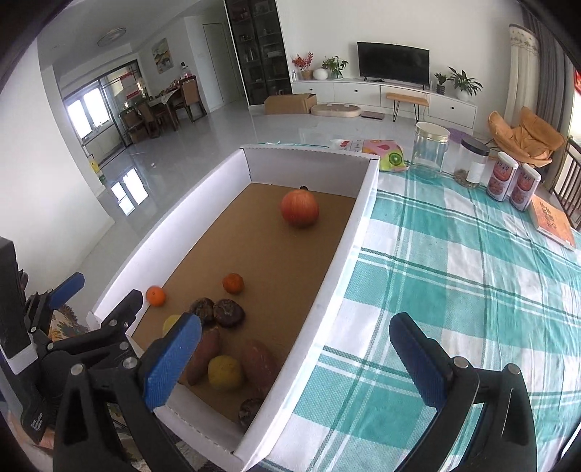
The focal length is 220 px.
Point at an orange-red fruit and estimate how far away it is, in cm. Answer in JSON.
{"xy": [299, 207], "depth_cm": 37.8}
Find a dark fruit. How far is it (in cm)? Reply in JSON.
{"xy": [228, 313], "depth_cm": 29.2}
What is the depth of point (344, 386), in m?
0.236
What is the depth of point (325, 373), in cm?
25.1
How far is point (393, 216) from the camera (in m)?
0.406
